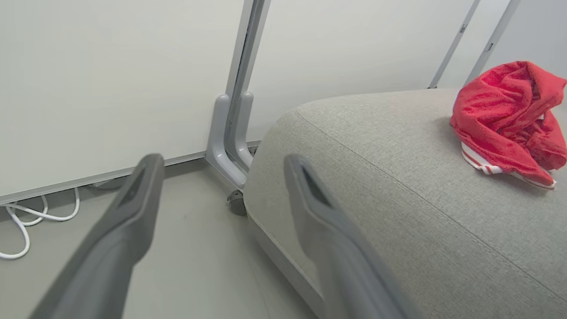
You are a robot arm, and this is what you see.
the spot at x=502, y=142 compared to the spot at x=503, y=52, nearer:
the spot at x=502, y=142
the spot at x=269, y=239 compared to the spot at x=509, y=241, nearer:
the spot at x=509, y=241
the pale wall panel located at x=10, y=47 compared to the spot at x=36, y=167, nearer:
the pale wall panel located at x=10, y=47
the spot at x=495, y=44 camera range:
127.1 cm
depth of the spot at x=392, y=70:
118.9 cm
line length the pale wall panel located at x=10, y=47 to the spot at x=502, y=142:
69.8 cm
